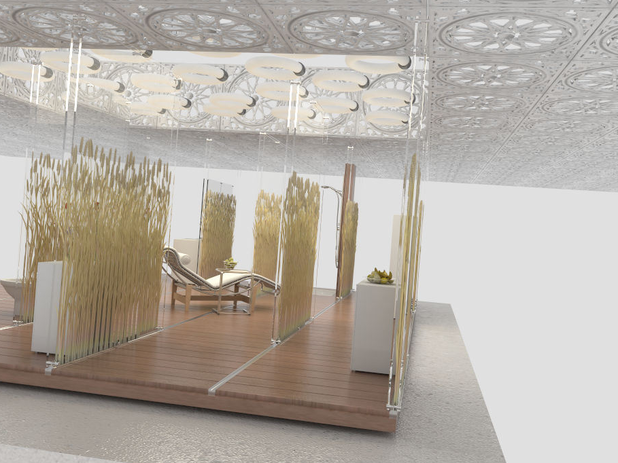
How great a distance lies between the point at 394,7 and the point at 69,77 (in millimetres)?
2431

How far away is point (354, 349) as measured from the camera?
16.4 ft

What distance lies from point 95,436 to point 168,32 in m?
3.45

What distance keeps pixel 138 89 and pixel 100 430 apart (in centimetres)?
296

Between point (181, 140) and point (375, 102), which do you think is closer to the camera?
point (375, 102)

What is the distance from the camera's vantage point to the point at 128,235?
17.6 ft

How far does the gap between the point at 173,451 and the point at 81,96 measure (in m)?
2.64

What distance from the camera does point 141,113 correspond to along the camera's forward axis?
5412 millimetres

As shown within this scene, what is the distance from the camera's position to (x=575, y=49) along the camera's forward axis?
192 inches

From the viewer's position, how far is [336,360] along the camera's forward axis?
5384mm

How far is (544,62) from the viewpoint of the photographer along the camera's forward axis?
17.4 ft

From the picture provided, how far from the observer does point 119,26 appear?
5.26 meters

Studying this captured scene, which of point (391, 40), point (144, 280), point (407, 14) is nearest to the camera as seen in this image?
point (407, 14)

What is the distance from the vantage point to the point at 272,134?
35.6 ft

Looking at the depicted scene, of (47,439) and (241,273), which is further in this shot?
(241,273)

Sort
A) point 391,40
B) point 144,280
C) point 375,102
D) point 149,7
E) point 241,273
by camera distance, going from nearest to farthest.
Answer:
1. point 149,7
2. point 391,40
3. point 144,280
4. point 241,273
5. point 375,102

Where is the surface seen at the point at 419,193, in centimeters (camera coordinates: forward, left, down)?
(523, -97, -33)

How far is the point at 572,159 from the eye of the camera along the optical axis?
36.1 feet

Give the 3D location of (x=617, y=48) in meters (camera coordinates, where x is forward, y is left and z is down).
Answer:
(4.79, -2.48, -1.47)

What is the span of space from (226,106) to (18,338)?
5326mm

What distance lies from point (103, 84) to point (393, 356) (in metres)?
3.05

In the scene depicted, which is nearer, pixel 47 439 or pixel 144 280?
pixel 47 439

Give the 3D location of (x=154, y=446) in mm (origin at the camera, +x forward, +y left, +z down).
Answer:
(3516, 891, 1243)
